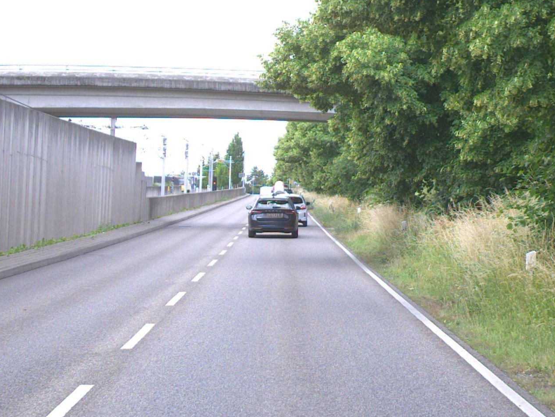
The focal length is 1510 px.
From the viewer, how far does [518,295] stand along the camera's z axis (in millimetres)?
17866

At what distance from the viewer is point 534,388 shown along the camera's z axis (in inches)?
491

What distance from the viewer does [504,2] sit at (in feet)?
66.5

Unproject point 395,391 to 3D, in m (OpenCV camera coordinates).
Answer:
(0.96, 1.48, 12.25)

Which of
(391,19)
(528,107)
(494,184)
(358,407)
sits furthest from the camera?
(494,184)

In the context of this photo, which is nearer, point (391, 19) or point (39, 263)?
point (391, 19)

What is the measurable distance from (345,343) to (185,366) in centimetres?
302

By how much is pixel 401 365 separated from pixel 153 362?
2.34 m

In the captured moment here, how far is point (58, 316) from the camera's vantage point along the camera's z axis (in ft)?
63.0

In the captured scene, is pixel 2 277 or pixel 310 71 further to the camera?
pixel 310 71

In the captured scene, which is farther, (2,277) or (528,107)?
(2,277)

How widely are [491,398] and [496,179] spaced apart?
20646 millimetres

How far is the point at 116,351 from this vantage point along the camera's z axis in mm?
15175

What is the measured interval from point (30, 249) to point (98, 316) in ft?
48.9

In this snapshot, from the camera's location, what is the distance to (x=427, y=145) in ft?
114

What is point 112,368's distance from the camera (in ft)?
45.0

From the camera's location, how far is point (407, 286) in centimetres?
2628

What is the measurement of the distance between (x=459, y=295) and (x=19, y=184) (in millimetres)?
12802

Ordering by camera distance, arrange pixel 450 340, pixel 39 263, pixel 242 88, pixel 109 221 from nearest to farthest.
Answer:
pixel 450 340, pixel 39 263, pixel 109 221, pixel 242 88

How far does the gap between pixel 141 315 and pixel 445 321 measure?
154 inches

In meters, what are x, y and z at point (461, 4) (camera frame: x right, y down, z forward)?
(2.65, -2.90, 21.59)

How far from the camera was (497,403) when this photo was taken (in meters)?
11.5

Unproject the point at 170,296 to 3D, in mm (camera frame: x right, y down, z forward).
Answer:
(-1642, 1348, 23200)
